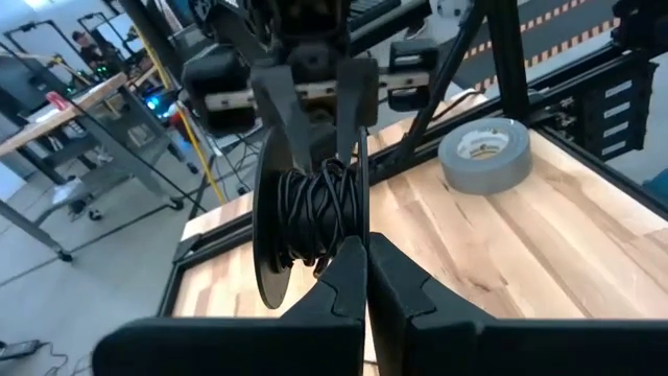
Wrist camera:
(1) How far is the surface at <583, 314> from me, looking through this camera? Answer in a sentence.
Solution: From the viewpoint of this photo, the surface at <583, 314> is 0.34 m away.
(2) Taking depth into account, what's the distance between the surface at <22, 291> and the surface at <570, 96>? Answer in a sentence.
Solution: The vector from the surface at <22, 291> to the surface at <570, 96> has a length of 3.82 m.
(3) Estimate the true distance between the surface at <528, 261> and the surface at <89, 343>. Answer in a sentence.
Solution: The distance from the surface at <528, 261> to the surface at <89, 343> is 2.34 m.
